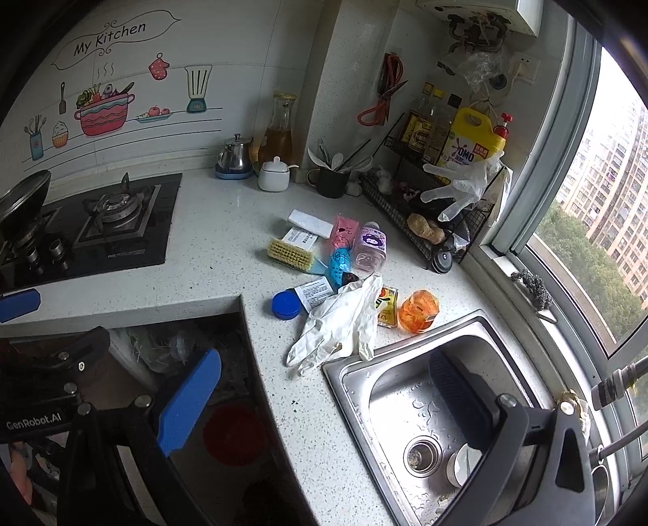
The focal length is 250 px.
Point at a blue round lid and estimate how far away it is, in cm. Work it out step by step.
Pixel: (286, 304)
Edge pixels: (272, 312), (299, 298)
Apparent span = √((299 - 272)² + (312 - 298)²) = 30 px
Physical span ≈ 4.7 cm
Distance = focal length · physical span / apparent span = 250 · 4.7 / 30 = 39.2 cm
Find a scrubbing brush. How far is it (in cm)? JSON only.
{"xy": [290, 253], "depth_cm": 42.6}
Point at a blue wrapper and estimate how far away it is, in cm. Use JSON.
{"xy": [339, 262], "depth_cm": 45.5}
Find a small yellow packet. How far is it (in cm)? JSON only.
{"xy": [388, 310], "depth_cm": 41.8}
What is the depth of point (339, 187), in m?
0.661
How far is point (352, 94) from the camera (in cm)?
54.9
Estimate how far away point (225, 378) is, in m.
0.769
